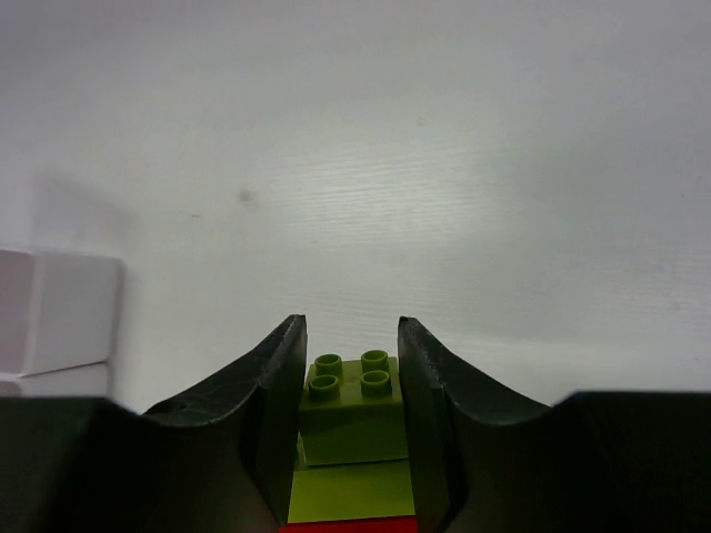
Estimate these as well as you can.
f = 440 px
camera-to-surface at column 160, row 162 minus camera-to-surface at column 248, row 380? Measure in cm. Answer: 28.0cm
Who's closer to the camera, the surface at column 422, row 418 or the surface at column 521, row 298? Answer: the surface at column 422, row 418
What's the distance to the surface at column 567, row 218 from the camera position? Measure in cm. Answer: 24.0cm
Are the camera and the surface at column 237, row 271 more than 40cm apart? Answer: no
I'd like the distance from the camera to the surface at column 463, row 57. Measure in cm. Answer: 26.8cm
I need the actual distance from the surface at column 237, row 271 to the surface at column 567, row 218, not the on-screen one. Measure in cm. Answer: 22.7cm
